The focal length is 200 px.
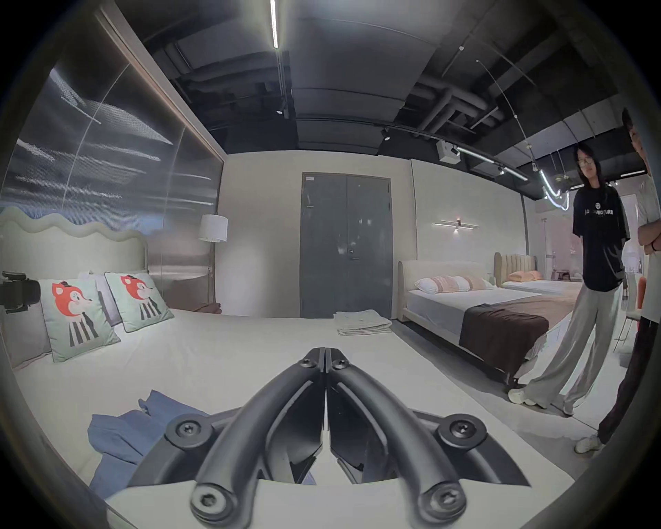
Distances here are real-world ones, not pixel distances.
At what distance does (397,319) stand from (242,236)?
9.054 ft

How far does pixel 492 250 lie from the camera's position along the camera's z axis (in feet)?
10.320

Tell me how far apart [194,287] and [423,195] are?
12.411 ft

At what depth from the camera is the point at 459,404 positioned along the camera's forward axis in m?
0.372

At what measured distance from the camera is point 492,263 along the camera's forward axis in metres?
3.144

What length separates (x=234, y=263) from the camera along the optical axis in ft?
9.037

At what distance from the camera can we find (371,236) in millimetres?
2955

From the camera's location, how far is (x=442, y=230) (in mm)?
3038

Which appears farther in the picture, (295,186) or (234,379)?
(295,186)

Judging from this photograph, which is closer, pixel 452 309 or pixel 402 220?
pixel 452 309

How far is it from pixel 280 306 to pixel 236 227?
1391mm

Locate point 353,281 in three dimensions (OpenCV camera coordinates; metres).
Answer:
(0.350, 0.237, 2.936)

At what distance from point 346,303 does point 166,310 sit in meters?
2.374

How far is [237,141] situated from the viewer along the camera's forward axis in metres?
2.753

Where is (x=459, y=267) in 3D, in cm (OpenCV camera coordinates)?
(216.3, 2.6, 284.1)

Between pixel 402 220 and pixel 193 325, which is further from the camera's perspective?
pixel 402 220

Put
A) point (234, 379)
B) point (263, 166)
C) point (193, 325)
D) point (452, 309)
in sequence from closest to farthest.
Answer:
1. point (234, 379)
2. point (193, 325)
3. point (452, 309)
4. point (263, 166)

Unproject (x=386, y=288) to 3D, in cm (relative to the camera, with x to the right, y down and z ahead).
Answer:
(87.2, 36.5, 298.0)

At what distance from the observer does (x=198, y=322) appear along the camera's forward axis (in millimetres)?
1023

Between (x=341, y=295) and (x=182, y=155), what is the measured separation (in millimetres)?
2900

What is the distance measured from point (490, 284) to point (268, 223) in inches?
146.67

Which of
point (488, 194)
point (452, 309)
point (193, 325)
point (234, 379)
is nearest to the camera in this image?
point (234, 379)

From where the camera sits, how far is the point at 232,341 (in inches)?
32.28
